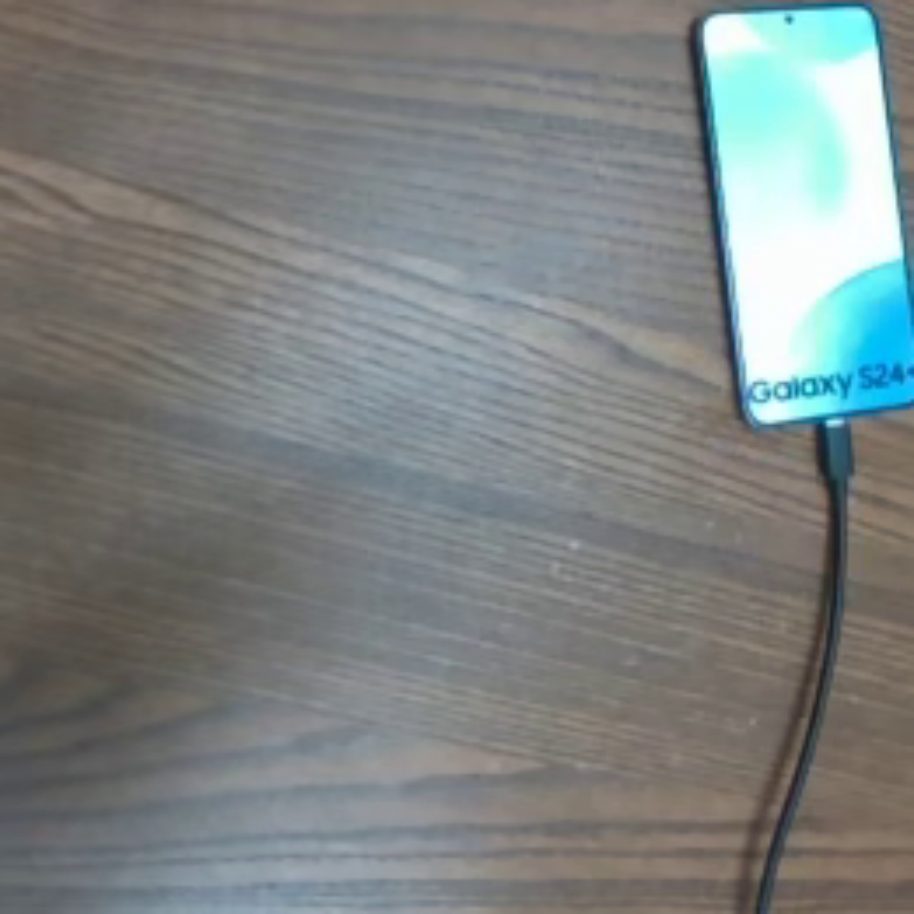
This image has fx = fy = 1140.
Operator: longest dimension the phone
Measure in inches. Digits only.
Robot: 6.1
